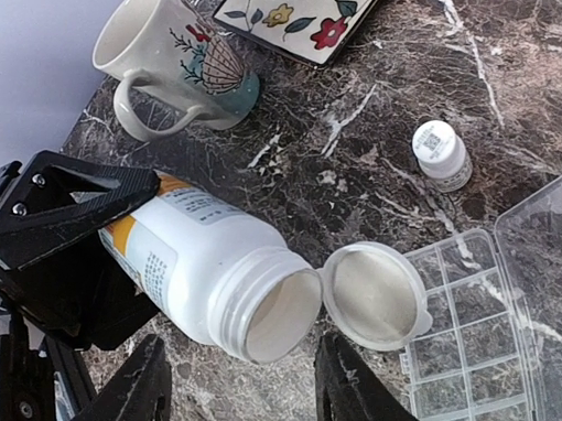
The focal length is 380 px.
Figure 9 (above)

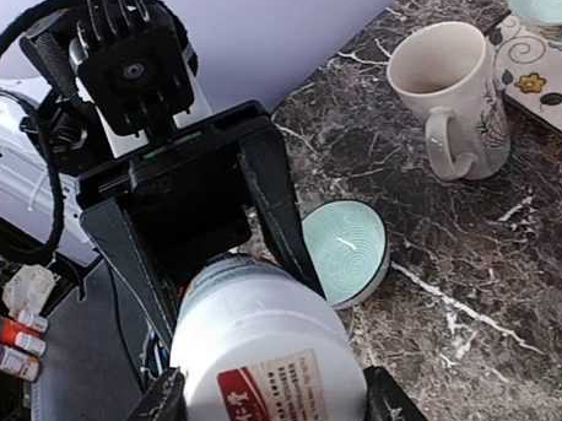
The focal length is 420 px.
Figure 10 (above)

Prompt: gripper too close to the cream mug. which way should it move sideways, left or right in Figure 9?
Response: right

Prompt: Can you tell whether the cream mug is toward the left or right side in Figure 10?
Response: right

